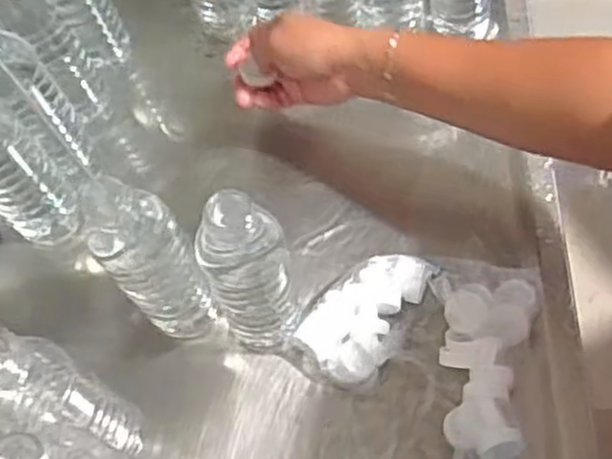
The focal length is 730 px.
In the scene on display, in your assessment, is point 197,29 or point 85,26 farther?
point 197,29

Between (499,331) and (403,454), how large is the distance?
0.380 ft

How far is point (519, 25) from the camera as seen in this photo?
69.8 centimetres

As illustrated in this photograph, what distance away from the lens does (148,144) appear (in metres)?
0.726

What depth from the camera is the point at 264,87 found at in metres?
0.624

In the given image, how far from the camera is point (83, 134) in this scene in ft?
2.305

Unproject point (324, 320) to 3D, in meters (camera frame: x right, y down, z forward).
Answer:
(0.015, 0.070, 0.564)

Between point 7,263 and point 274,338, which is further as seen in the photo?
point 7,263

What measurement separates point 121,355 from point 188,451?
0.097 metres

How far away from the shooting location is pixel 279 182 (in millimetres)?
655

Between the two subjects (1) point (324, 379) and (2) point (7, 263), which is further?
(2) point (7, 263)

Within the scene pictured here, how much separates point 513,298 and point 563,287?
0.045 meters

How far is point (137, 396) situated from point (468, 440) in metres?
0.258

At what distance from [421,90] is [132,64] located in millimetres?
350

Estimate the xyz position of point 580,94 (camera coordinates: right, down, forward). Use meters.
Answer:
(0.179, -0.088, 0.459)

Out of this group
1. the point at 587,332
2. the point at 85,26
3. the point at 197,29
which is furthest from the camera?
the point at 587,332

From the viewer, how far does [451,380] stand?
0.544m

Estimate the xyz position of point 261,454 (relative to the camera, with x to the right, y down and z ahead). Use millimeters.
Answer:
(-31, 165, 544)

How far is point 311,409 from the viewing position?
55.5 cm

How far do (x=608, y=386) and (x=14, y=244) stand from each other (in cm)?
115.0

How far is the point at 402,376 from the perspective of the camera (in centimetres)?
55.1

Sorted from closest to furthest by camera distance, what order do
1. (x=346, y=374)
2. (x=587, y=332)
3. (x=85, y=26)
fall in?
(x=346, y=374)
(x=85, y=26)
(x=587, y=332)

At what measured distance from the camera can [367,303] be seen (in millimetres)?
561
